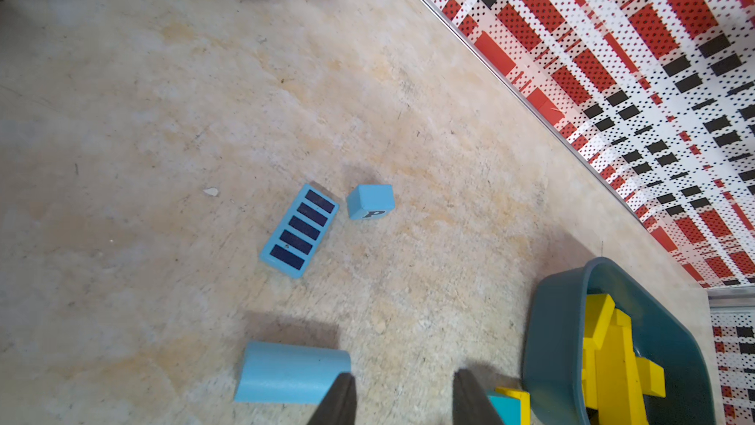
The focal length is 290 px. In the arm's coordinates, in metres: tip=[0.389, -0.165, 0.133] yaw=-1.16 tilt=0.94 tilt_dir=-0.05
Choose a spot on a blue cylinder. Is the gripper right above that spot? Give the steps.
Blue cylinder: at (288, 373)
Where the gripper would land: (321, 361)
Offset right in the picture ≈ -0.017 m
Offset up in the picture ≈ -0.004 m
Picture right, in the arm's axes = (cos(yaw), sin(yaw)) = (cos(-1.16), sin(-1.16)) = (0.399, -0.917)
Picture up, in the arm's axes = (-sin(yaw), cos(yaw)) = (0.917, 0.399)
Move = offset right × picture right + offset up × picture up = -0.017 × (0.399, -0.917) + (-0.004) × (0.917, 0.399) = (-0.010, 0.014) m
Target = tip + move = (0.389, -0.165) + (-0.010, 0.014) = (0.379, -0.151) m
Length of the move = √((-0.010)² + 0.014²) = 0.017 m
Lined up (within 0.02 m)? 0.017 < 0.02, so yes
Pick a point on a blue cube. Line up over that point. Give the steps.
Blue cube: at (371, 201)
Where the gripper would land: (321, 361)
Offset right in the picture ≈ 0.027 m
Offset up in the picture ≈ 0.100 m
Picture right, in the arm's axes = (cos(yaw), sin(yaw)) = (cos(-1.16), sin(-1.16)) = (0.399, -0.917)
Picture up, in the arm's axes = (-sin(yaw), cos(yaw)) = (0.917, 0.399)
Move = offset right × picture right + offset up × picture up = 0.027 × (0.399, -0.917) + 0.100 × (0.917, 0.399) = (0.102, 0.015) m
Target = tip + move = (0.389, -0.165) + (0.102, 0.015) = (0.491, -0.150) m
Length of the move = √(0.102² + 0.015²) = 0.103 m
Lined up before the move (within 0.02 m)? 0.103 ≥ 0.02, so no
